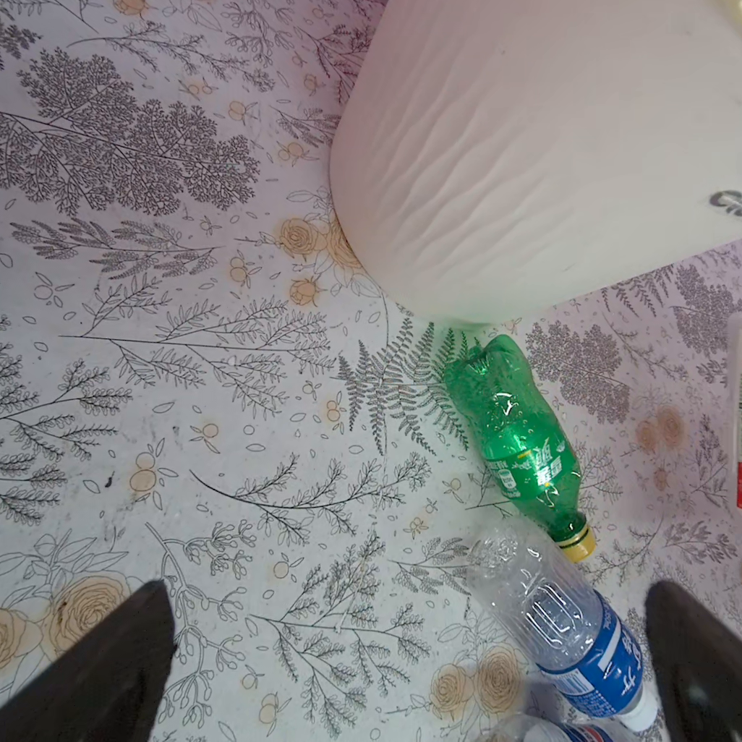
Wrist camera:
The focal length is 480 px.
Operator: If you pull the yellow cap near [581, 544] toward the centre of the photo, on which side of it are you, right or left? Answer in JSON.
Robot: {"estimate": "left"}
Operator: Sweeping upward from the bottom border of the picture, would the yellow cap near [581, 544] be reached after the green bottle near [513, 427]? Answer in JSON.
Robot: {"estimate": "no"}
